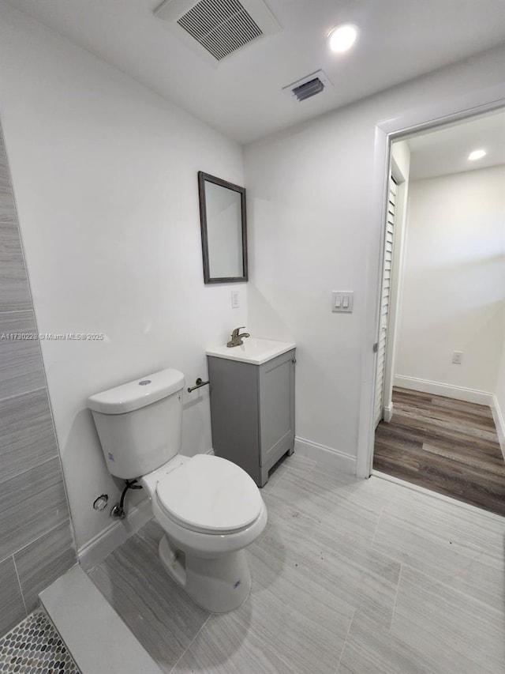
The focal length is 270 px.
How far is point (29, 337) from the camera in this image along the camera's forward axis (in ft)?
3.30

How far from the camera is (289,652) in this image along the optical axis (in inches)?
38.0

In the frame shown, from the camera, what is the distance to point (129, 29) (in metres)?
1.00

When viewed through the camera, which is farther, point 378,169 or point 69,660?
point 378,169

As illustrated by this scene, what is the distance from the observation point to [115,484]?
53.0 inches

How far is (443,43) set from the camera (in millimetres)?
1098

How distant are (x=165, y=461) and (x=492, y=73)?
2243mm

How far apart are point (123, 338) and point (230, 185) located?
47.6 inches

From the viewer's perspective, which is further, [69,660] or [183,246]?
[183,246]

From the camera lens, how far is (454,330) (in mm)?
2826

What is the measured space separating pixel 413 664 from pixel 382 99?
235cm

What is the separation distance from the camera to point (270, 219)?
6.09ft

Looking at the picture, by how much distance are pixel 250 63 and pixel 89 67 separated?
0.66m

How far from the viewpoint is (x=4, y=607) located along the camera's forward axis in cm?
102

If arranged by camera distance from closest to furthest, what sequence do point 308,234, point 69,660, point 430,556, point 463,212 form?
point 69,660 → point 430,556 → point 308,234 → point 463,212

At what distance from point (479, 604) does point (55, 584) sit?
1728 mm

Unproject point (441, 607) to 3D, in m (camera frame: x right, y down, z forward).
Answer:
(0.75, 1.06, 1.08)

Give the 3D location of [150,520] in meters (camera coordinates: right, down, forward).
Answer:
(-0.57, 1.01, 1.52)

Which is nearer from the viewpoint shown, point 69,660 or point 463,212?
point 69,660

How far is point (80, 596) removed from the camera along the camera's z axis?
112cm

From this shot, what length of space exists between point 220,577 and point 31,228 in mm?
1497

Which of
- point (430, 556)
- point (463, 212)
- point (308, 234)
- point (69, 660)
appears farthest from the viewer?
point (463, 212)

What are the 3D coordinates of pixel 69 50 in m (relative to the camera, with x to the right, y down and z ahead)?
(-0.70, -1.09, 1.04)
